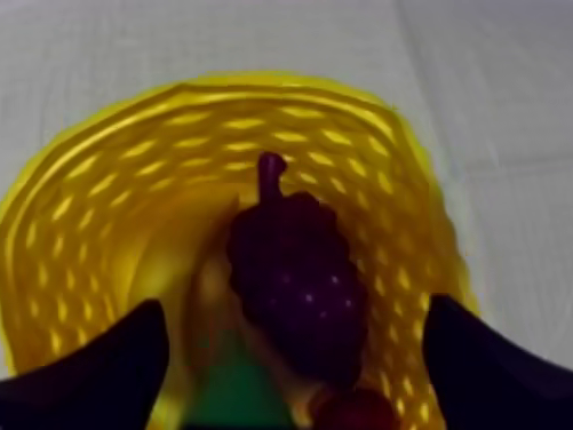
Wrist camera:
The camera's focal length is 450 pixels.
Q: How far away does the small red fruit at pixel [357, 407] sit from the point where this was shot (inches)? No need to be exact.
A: About 8 in.
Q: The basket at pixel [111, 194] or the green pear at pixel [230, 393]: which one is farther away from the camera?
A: The green pear.
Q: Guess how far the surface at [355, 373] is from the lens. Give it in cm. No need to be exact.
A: About 22 cm.
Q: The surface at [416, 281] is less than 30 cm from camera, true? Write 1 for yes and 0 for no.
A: 1
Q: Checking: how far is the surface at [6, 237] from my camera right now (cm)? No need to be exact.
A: About 15 cm.
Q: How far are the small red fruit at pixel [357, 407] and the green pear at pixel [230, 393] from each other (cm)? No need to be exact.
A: About 7 cm.
